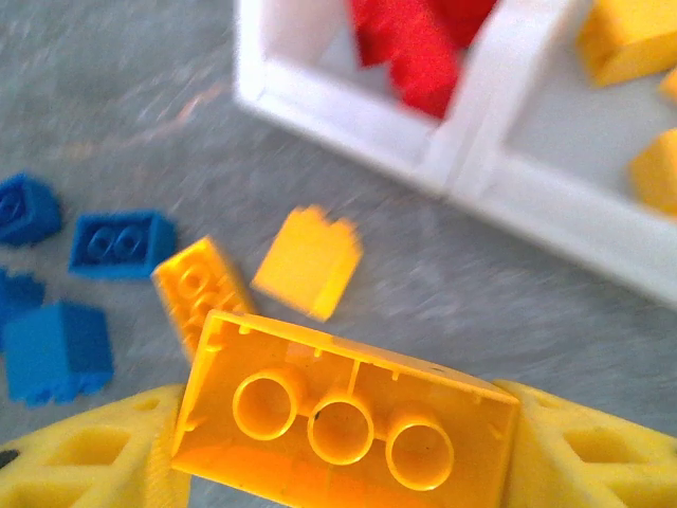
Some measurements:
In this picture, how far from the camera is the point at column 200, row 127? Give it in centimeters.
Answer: Roughly 25.1 centimeters
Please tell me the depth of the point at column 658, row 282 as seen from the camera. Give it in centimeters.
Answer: Roughly 15.4 centimeters
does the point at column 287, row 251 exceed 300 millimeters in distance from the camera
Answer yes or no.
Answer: No
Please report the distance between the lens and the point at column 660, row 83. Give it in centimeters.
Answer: Roughly 20.5 centimeters
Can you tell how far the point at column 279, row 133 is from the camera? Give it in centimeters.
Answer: Roughly 24.0 centimeters
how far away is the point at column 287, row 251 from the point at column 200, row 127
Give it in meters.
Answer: Roughly 0.117 meters
